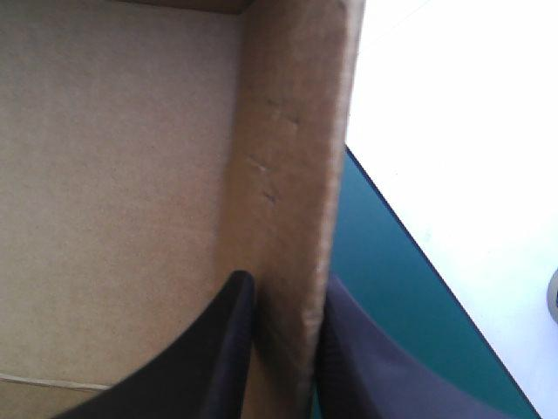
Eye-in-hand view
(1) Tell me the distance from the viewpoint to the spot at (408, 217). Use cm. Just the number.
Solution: 26.5
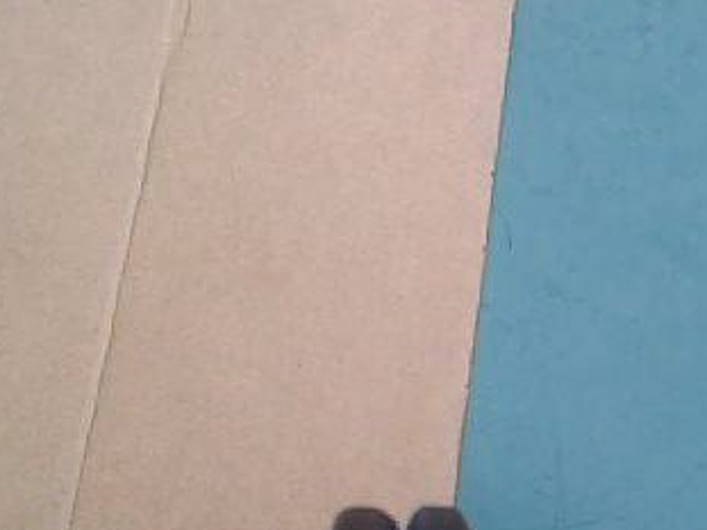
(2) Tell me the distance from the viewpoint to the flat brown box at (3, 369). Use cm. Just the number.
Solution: 30.9
